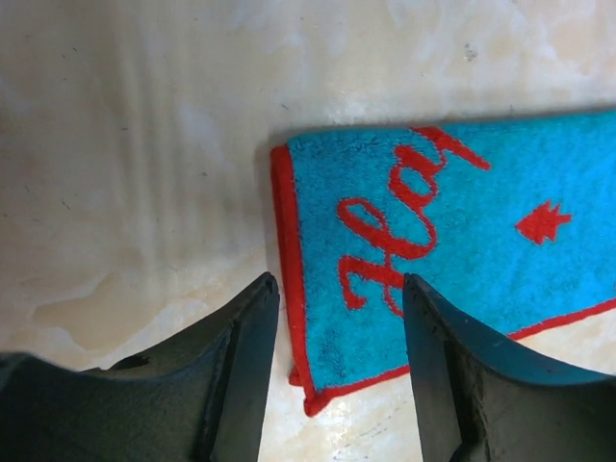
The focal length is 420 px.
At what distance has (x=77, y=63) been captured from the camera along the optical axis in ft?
0.424

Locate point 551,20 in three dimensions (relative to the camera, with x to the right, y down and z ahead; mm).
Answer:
(106, -92, 171)

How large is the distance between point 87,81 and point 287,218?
77 millimetres

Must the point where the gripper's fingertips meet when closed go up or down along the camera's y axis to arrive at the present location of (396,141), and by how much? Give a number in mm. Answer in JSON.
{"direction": "up", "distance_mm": 55}

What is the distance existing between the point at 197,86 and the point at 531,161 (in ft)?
0.484

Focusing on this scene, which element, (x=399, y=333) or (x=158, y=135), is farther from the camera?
(x=399, y=333)

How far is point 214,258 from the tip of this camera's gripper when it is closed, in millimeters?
51

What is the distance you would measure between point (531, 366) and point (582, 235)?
18.7cm

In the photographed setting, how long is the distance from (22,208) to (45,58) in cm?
4.7

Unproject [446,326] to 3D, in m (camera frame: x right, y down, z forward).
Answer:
(0.032, 0.022, 0.093)

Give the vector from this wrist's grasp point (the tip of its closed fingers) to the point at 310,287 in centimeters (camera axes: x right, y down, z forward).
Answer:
(-1.0, 0.4, 2.3)

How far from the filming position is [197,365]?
2.85 inches

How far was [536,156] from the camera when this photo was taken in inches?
7.23

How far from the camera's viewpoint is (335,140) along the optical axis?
0.509 feet

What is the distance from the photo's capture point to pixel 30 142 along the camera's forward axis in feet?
0.437

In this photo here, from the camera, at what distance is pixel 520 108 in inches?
7.22

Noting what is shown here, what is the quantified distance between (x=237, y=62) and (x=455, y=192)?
0.105 meters

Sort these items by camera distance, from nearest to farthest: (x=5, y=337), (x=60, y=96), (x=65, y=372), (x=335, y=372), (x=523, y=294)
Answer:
(x=65, y=372)
(x=60, y=96)
(x=5, y=337)
(x=335, y=372)
(x=523, y=294)

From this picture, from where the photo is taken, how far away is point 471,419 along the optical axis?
7.1 cm

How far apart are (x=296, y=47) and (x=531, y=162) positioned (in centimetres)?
11.9

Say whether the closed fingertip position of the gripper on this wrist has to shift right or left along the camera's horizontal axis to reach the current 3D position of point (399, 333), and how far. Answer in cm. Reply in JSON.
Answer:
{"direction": "right", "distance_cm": 3.4}

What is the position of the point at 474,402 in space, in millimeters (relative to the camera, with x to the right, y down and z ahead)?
(29, 30, 70)

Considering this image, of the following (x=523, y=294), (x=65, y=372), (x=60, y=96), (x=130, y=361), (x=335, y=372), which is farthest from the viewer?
(x=523, y=294)

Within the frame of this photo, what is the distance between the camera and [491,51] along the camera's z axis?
168 mm

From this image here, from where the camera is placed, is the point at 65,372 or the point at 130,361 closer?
the point at 65,372

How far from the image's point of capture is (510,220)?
0.197 metres
